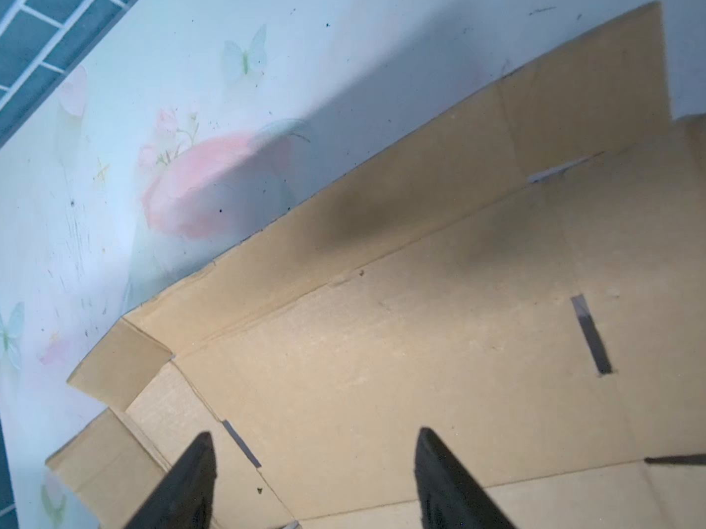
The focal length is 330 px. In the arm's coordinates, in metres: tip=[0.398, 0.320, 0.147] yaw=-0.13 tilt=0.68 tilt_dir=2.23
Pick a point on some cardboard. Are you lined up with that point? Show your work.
Cardboard: at (387, 317)
Going straight down, the gripper lands at: (390, 364)
Error right in the image: about 0.000 m
Error up in the image: about 0.022 m
Image right, in the arm's axes = (cos(yaw), sin(yaw)) = (cos(-0.13), sin(-0.13)) = (0.992, -0.130)
Image up, in the arm's axes = (-sin(yaw), cos(yaw)) = (0.130, 0.992)
Move = error right * image right + error up * image up = 0.000 * (0.992, -0.130) + 0.022 * (0.130, 0.992) = (0.003, 0.022) m
New position = tip + move = (0.398, 0.320) + (0.003, 0.022) = (0.401, 0.342) m
Distance to move = sqrt(0.003^2 + 0.022^2) = 0.022 m
Lined up (within 0.02 m)? 0.022 >= 0.02, so no
